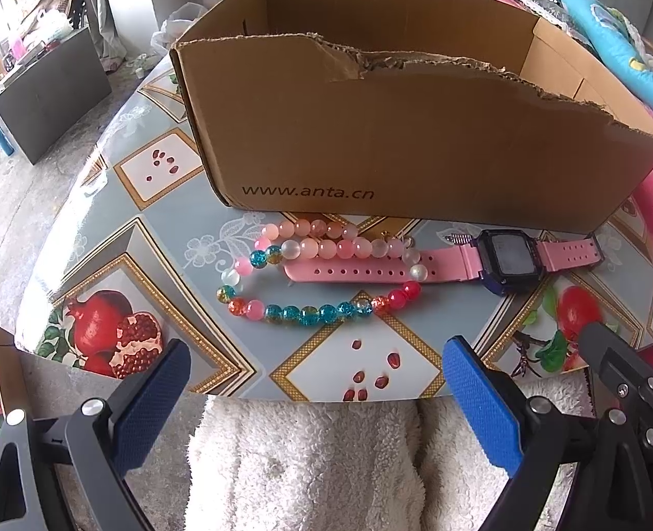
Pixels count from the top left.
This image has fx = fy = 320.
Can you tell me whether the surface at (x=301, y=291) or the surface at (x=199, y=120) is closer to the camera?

surface at (x=199, y=120)

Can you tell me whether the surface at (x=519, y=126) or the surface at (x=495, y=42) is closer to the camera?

surface at (x=519, y=126)

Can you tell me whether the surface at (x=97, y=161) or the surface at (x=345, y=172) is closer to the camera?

surface at (x=345, y=172)

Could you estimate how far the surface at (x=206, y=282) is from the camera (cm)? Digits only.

17.2

